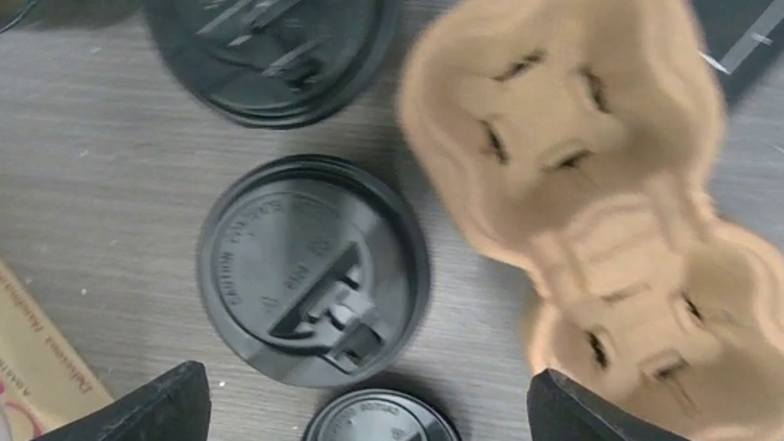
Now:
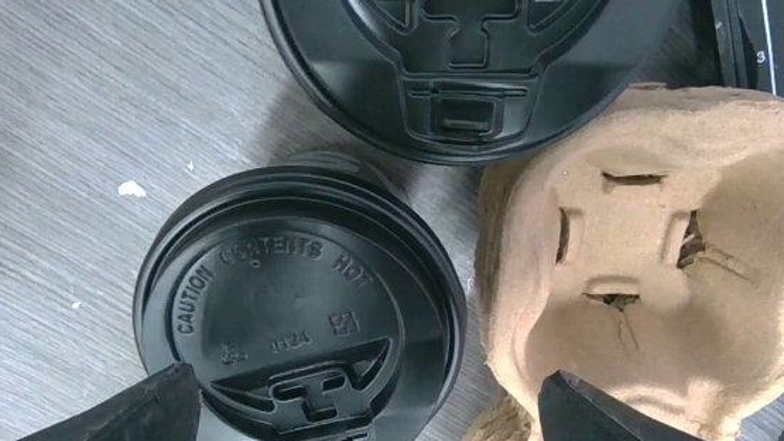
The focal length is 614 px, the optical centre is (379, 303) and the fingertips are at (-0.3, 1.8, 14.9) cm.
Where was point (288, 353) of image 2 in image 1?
[300, 285]
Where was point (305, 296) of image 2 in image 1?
[288, 238]
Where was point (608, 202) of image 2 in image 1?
[514, 97]
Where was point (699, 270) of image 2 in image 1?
[614, 102]
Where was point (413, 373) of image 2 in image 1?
[380, 255]
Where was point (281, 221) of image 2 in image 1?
[248, 198]
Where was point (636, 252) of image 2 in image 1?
[559, 119]
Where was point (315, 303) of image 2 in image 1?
[296, 240]
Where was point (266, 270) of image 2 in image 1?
[258, 234]
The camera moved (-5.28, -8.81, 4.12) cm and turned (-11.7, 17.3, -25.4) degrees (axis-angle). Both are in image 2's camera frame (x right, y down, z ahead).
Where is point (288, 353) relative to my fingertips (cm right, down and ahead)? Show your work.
Same point in image 1: (300, 285)
Lens distortion: small
Without the rotation = (300, 285) rotated by (11.7, -17.3, 25.4) degrees = (145, 72)
Disparity in y = 72 - 353 = -281 px
Pixels from centre = 72 - 303 = -231 px
Depth = (focal length * move down - pixels from centre * move ahead) / disparity = (614 * (-8.81) - (-231) * 4.12) / (-281) = (-5409.34 - (-951.72)) / (-281) = -4457.62 / (-281) = 15.9 cm
Right of the camera = (x - centre x) * depth / focal length = (288 - 379) * 15.9 / 614 = -2.4 cm
Down from the camera = (y - centre y) * depth / focal length = (353 - 303) * 15.9 / 614 = 1.3 cm
Offset = (right, down, depth) - fingertips = (-2.4, 1.3, 15.9) - (-0.3, 1.8, 14.9) = (-2.1, -0.5, 1.0) cm
Would closing now pinch that exact spot? maybe
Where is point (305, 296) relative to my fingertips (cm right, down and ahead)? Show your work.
Same point in image 1: (288, 238)
Lens distortion: small
Without the rotation = (288, 238) rotated by (11.7, -17.3, 25.4) degrees = (153, 15)
Disparity in y = 15 - 296 = -281 px
Pixels from centre = 15 - 303 = -288 px
Depth = (focal length * move down - pixels from centre * move ahead) / disparity = (614 * (-8.81) - (-288) * 4.12) / (-281) = (-5409.34 - (-1186.56)) / (-281) = -4222.78 / (-281) = 15.0 cm
Right of the camera = (x - centre x) * depth / focal length = (305 - 379) * 15.0 / 614 = -1.8 cm
Down from the camera = (y - centre y) * depth / focal length = (296 - 303) * 15.0 / 614 = -0.2 cm
Offset = (right, down, depth) - fingertips = (-1.8, -0.2, 15.0) - (-0.3, 1.8, 14.9) = (-1.5, -2.0, 0.1) cm
Would closing now pinch that exact spot? no
